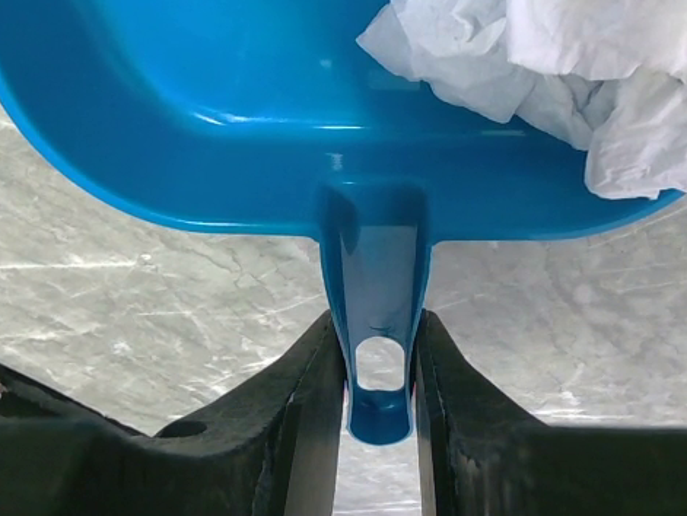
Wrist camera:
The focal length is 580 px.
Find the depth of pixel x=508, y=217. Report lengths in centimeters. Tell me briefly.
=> Close to 10.1 centimetres.
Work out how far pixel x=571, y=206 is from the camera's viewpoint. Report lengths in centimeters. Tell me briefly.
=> The camera is 10.1 centimetres from pixel x=571, y=206.
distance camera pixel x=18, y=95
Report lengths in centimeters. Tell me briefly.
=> The camera is 9.1 centimetres from pixel x=18, y=95.
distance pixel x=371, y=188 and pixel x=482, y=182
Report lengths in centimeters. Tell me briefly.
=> I'd say 2.1 centimetres.
